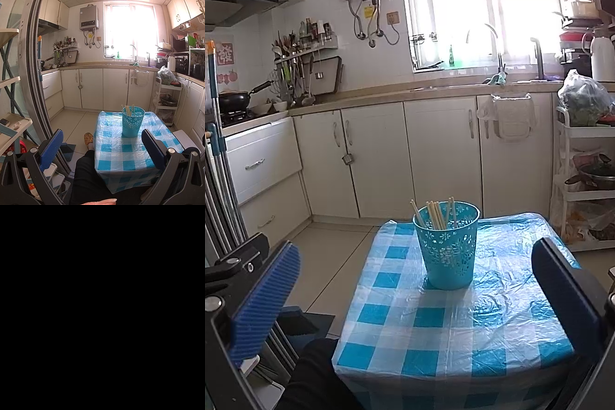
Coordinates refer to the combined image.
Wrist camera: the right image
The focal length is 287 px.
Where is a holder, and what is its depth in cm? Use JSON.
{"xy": [448, 246], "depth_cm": 51.8}
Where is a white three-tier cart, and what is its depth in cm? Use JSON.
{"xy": [598, 193], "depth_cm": 103.5}
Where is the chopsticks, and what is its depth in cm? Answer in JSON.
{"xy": [437, 214], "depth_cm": 60.7}
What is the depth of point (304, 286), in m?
1.212
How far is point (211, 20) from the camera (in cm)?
134.8
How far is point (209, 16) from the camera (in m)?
1.271
